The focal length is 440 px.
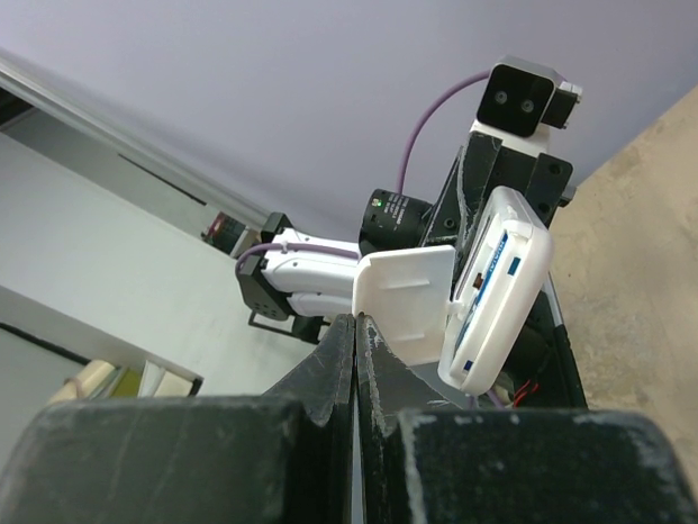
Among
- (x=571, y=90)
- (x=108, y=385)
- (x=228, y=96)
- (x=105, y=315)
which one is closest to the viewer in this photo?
(x=571, y=90)

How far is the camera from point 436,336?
0.496 ft

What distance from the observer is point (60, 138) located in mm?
2963

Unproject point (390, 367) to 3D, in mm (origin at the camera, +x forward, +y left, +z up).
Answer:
(94, -9, -23)

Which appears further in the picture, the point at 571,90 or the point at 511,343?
the point at 571,90

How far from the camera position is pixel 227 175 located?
0.783m

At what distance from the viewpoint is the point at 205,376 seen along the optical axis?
2.392 metres

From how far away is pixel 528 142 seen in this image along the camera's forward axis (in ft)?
0.962

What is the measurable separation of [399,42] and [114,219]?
261.7 cm

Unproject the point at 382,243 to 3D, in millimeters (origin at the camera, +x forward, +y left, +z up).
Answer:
(370, -28, 15)

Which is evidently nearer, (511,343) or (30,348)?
(511,343)

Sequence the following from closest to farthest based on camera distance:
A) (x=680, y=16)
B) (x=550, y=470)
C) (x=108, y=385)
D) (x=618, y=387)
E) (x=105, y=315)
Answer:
(x=550, y=470)
(x=618, y=387)
(x=680, y=16)
(x=108, y=385)
(x=105, y=315)

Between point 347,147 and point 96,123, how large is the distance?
42.8cm

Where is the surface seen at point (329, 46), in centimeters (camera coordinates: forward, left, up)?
(60.7, 2.6, 29.5)

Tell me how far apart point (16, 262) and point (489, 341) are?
9.118 ft

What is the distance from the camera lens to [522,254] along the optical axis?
11.5 centimetres

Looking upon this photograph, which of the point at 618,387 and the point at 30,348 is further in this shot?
the point at 30,348

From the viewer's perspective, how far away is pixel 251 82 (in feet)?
2.168

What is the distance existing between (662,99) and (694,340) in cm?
35.6

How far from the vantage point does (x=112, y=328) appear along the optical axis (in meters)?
2.313

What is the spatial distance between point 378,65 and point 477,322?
0.567 meters

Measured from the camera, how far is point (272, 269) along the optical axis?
0.490 metres

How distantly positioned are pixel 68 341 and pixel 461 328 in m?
2.732
